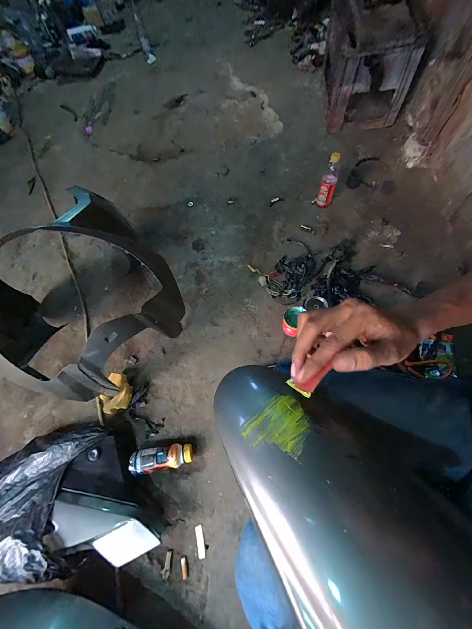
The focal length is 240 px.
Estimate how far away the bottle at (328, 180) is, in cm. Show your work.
Edge pixels: (338, 152), (320, 208)
Real size ≈ 21.1 cm
Apparent size = √((338 - 320)² + (208 - 152)²) = 59 px
Depth = focal length × real size / apparent size = 240 × 21.1 / 59 = 85.8 cm
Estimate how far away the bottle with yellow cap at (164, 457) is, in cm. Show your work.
Edge pixels: (128, 464), (193, 453)
Real size ≈ 16.2 cm
Apparent size = √((193 - 128)² + (464 - 453)²) = 66 px
Depth = focal length × real size / apparent size = 240 × 16.2 / 66 = 58.9 cm
